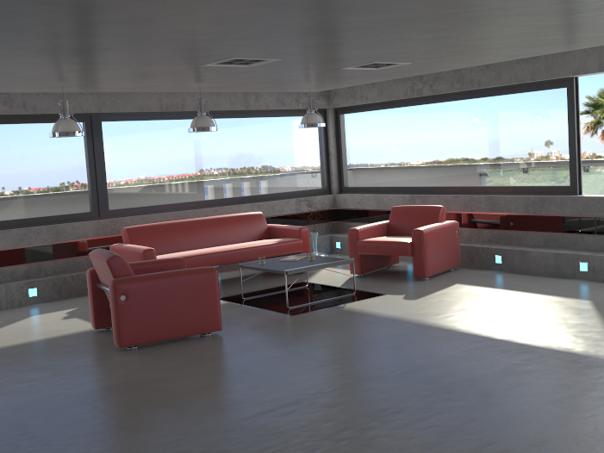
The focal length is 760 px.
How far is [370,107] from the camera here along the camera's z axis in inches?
494

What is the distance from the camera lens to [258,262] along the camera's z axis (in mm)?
9381

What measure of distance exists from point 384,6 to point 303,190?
26.7ft

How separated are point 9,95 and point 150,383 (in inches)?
219

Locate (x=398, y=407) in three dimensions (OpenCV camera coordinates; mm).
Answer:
(641, 1204, 5082)

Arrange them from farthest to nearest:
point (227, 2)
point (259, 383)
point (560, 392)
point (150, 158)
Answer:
point (150, 158), point (259, 383), point (560, 392), point (227, 2)

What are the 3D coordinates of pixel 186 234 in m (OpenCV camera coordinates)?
(-1.60, 0.11, 10.62)

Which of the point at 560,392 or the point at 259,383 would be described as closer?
the point at 560,392

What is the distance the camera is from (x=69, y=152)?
10.6 metres

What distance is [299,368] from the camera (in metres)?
6.17

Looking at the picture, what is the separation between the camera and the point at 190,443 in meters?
4.70

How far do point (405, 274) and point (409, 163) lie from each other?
94.3 inches

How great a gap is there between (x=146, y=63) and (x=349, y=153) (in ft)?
21.3

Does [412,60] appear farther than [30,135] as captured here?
No

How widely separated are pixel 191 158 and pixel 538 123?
5123 millimetres

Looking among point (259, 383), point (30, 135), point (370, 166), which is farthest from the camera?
point (370, 166)

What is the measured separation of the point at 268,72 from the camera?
855cm

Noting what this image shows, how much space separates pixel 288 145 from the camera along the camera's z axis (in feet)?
42.2

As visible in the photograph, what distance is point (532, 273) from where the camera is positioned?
9.73 meters

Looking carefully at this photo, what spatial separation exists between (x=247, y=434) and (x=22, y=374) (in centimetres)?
269

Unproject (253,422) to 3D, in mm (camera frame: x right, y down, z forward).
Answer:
(-313, 1274, 4990)

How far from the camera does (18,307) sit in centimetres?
977
